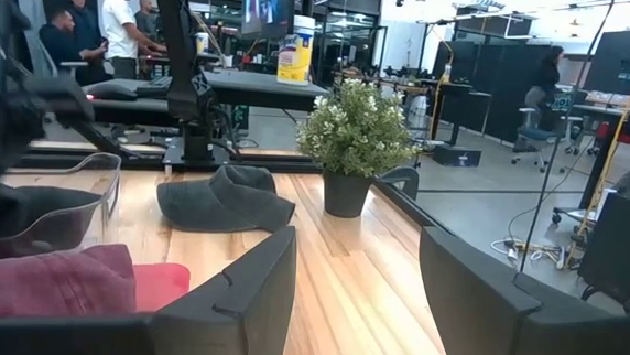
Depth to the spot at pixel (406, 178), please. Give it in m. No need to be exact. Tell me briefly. Somewhere near 0.8 m.
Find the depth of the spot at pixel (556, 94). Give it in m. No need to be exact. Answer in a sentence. Its depth is about 4.2 m.
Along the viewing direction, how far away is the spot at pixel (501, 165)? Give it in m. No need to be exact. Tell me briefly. Maybe 4.4 m.
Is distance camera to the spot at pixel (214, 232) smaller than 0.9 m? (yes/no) Yes.
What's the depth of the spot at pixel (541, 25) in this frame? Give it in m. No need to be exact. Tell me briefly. Roughly 4.5 m from the viewpoint.
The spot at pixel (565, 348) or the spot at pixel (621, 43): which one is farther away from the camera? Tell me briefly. The spot at pixel (621, 43), by depth.
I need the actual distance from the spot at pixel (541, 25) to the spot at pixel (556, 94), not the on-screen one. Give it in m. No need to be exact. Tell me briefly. Estimated: 1.0 m.
